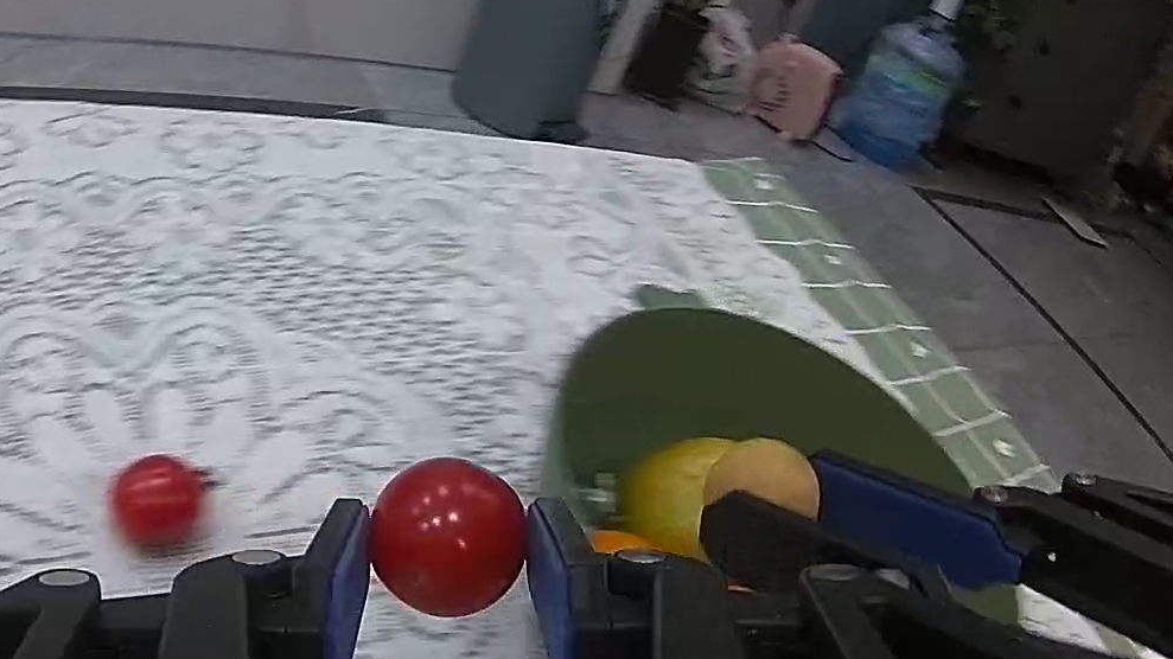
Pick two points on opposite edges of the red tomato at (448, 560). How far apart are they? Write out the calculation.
Actual span: about 2.8 cm
Opposite edges: (448, 459), (448, 618)
Span in pixels = 618 - 459 = 159 px
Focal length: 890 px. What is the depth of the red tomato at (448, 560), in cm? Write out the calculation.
Depth = focal length * actual span / span in pixels = 890 * 2.8 / 159 = 15.7 cm
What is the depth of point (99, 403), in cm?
31.7
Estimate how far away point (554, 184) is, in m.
0.572
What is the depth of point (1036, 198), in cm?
275.2
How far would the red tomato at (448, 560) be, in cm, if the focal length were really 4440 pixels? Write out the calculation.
Depth = focal length * actual span / span in pixels = 4440 * 2.8 / 159 = 78.2 cm
